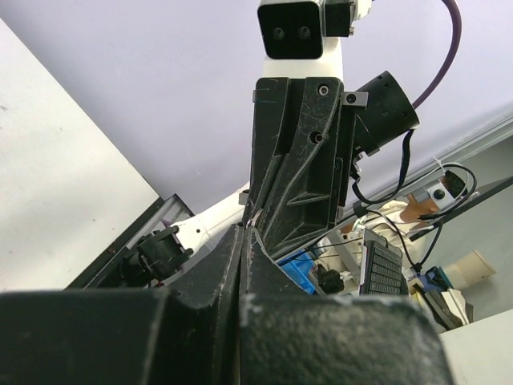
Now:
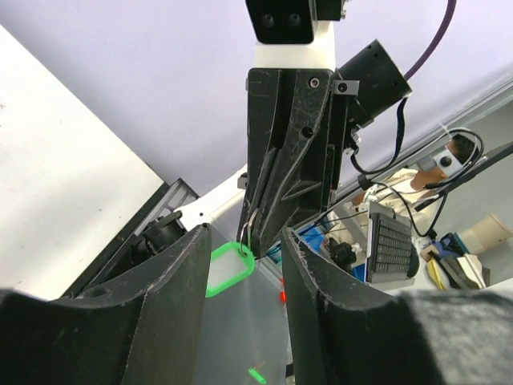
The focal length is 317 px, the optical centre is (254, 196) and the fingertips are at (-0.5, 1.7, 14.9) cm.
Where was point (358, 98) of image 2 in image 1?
[366, 124]
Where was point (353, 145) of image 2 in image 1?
[354, 174]
